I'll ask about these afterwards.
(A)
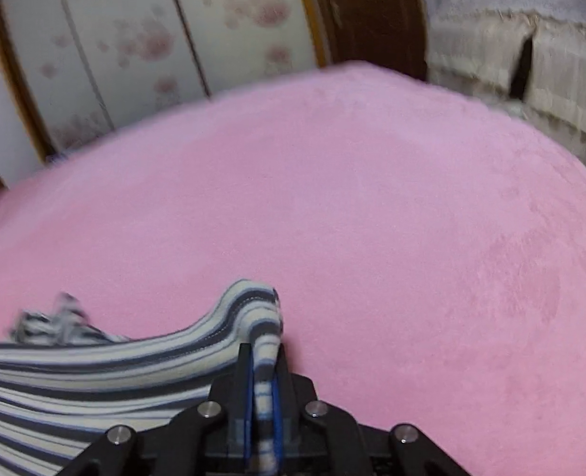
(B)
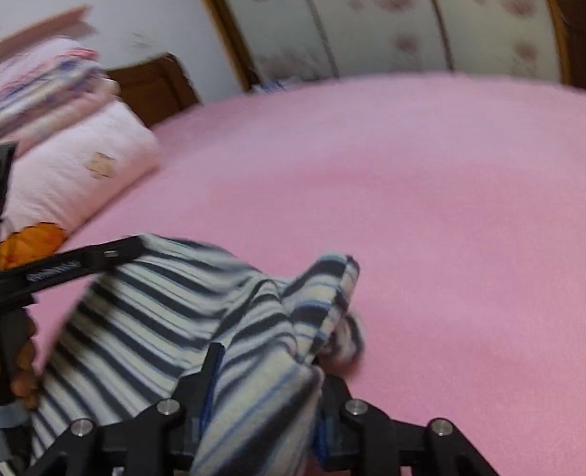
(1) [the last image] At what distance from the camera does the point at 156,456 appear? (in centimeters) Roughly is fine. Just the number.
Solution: 5
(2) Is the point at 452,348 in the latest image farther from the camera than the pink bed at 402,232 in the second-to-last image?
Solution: No
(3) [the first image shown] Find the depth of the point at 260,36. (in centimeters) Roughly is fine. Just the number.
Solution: 160
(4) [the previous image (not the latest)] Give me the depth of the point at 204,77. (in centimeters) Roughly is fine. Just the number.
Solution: 172
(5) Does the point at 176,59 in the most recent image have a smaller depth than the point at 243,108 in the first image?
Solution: No
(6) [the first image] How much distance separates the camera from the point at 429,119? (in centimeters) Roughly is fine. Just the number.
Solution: 45
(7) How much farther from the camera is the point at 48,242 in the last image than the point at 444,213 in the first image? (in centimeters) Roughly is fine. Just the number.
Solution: 23
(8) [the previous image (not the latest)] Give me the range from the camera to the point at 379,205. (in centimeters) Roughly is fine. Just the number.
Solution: 27
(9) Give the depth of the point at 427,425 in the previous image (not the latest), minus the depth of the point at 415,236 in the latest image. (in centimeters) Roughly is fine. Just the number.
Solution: -13
